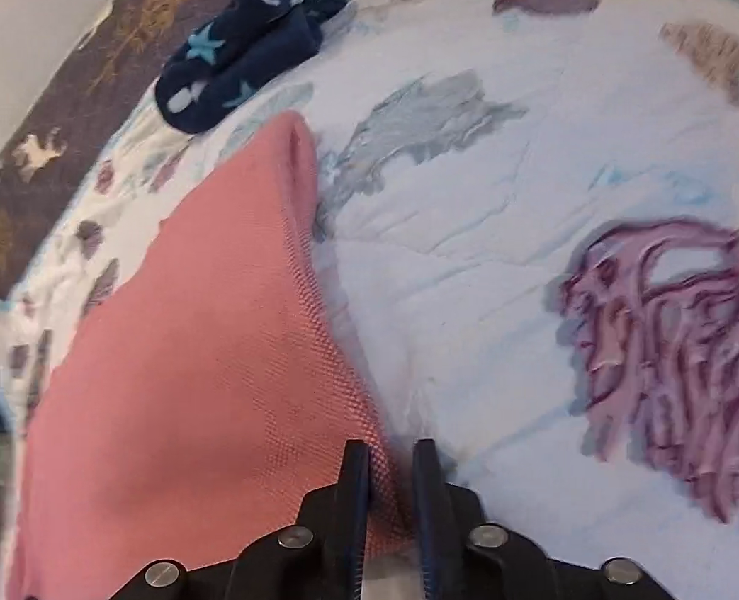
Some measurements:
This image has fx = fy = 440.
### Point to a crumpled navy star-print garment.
241,49

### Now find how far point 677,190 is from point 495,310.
roughly 9.1 cm

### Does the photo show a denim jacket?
no

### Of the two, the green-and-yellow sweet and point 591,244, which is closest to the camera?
No green-and-yellow sweet in view, so I can't say.

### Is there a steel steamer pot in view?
no

